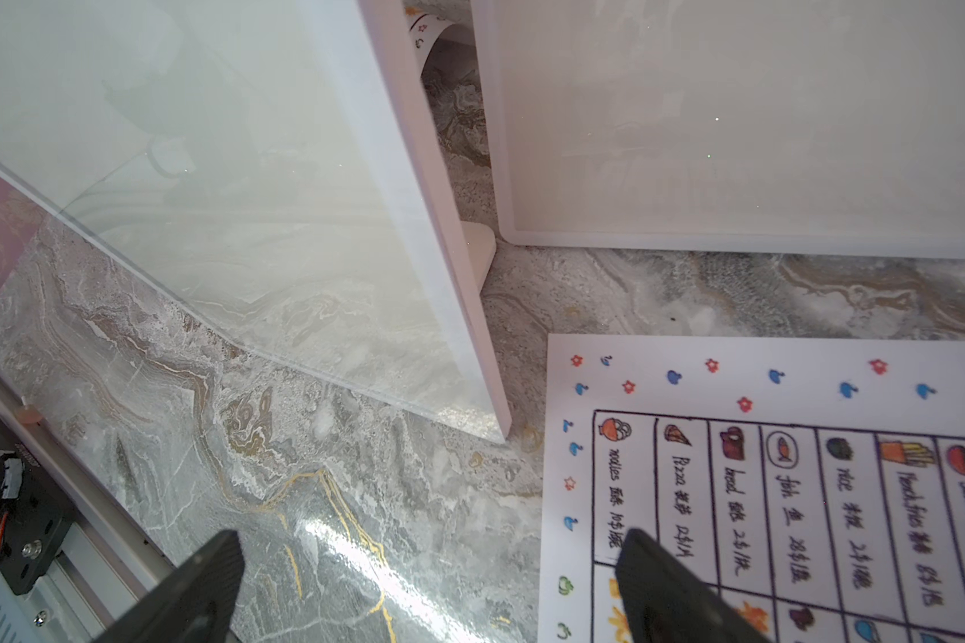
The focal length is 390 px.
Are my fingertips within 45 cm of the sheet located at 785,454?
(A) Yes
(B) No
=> A
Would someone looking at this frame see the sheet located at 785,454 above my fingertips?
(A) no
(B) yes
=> B
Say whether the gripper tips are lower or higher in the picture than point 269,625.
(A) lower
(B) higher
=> B
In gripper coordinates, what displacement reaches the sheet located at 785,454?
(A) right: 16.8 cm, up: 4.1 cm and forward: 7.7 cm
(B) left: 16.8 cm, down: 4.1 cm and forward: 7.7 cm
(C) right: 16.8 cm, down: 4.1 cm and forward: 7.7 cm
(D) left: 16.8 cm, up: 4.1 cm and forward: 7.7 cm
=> C
